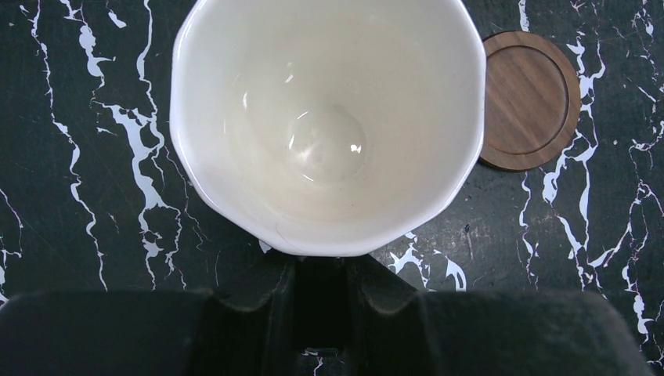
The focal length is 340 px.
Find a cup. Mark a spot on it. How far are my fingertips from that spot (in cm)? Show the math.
Where the fingertips would meet: pixel (320, 231), depth ≈ 14.9 cm
Cup: pixel (328, 89), depth ≈ 11.7 cm
Ahead = object depth - fingertip depth = 11.7 - 14.9 = -3.2 cm
Right of the fingertips ≈ 0.3 cm
Down from the fingertips ≈ -5.3 cm
Straight-line distance = √(ahead² + right² + down²) = √((-3.2)² + 0.3² + (-5.3)²) = 6.2 cm
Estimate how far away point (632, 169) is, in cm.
23.4
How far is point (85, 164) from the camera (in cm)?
19.2
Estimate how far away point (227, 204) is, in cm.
9.2
